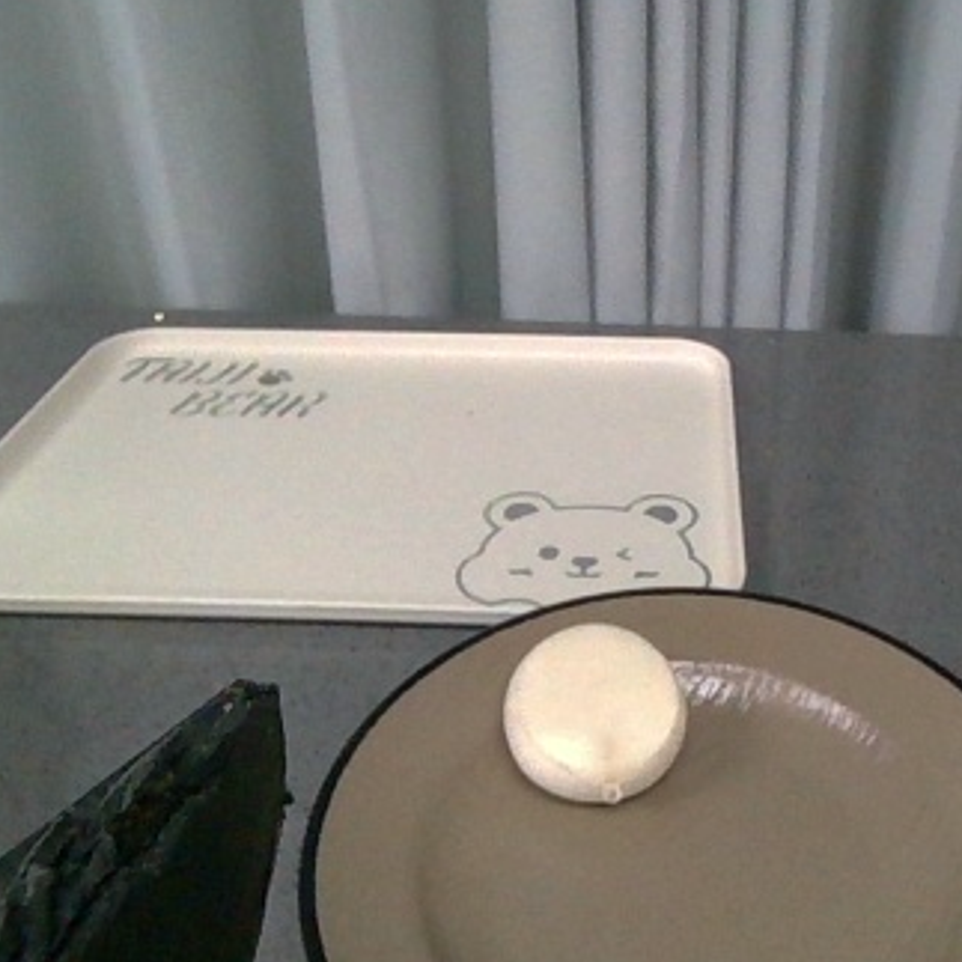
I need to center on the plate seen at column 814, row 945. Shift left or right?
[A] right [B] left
[A]
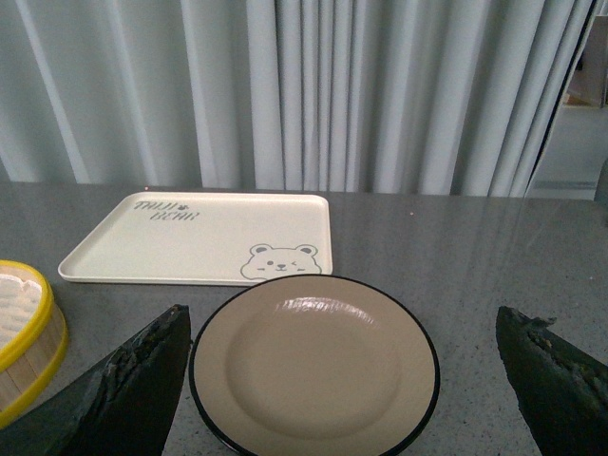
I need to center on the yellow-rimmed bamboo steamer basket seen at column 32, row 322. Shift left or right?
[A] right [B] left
[B]
